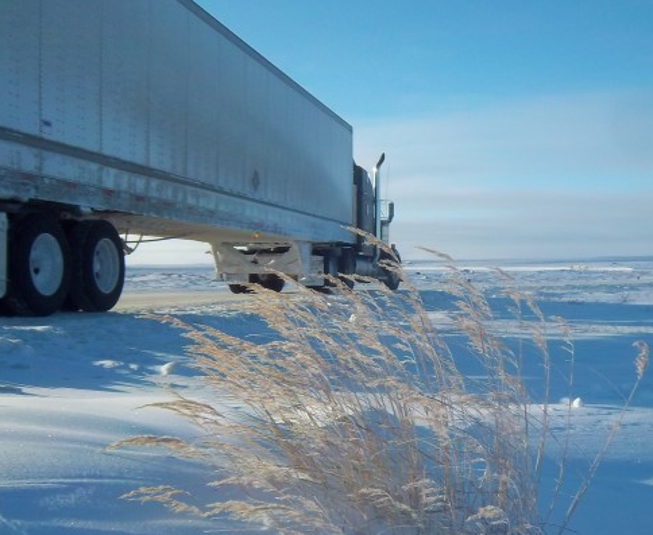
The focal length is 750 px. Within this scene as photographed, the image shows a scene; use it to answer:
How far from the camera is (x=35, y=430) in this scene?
2.78 metres

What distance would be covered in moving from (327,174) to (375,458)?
1555 cm

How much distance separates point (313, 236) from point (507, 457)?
14823 millimetres

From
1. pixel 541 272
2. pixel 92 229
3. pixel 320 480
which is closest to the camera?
pixel 320 480

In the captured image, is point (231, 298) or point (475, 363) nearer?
point (475, 363)

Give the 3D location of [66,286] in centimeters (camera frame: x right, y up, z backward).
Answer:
(-309, -22, -900)

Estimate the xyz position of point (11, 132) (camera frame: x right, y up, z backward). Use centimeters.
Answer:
(-309, 132, -744)

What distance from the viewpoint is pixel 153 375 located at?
217 inches

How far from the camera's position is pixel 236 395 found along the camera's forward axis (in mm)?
2363

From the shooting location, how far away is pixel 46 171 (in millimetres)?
7959

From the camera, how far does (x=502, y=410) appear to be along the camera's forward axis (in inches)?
89.9

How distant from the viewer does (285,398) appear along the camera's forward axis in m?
2.39

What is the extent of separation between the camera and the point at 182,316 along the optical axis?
32.8 feet

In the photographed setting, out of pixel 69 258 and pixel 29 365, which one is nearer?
pixel 29 365

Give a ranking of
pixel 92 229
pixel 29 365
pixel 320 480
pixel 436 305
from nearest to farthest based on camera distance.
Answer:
pixel 320 480 < pixel 29 365 < pixel 92 229 < pixel 436 305

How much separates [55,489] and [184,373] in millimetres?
3391

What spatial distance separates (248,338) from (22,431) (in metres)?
5.00

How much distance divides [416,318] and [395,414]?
318mm

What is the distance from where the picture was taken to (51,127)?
8038mm

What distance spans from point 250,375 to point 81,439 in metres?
0.80

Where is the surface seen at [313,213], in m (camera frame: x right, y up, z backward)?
(-0.28, 1.19, -16.66)

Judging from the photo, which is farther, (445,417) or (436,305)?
(436,305)

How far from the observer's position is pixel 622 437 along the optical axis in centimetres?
344
